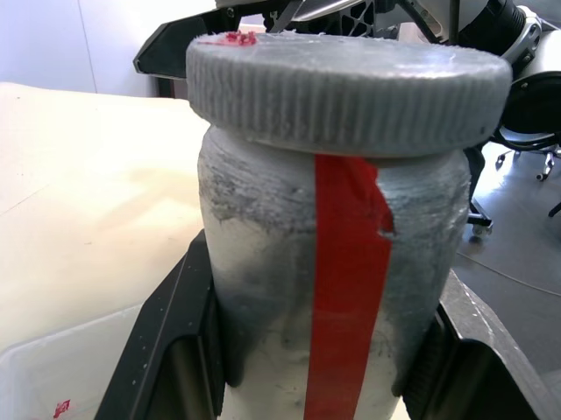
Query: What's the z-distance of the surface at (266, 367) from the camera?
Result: 6.5 centimetres
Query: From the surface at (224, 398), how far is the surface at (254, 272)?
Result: 3.9 centimetres
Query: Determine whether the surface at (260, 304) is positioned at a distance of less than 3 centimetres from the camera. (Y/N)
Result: N
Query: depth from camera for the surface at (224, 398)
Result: 7.8 centimetres
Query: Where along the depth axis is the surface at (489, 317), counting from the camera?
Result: 6.2 centimetres
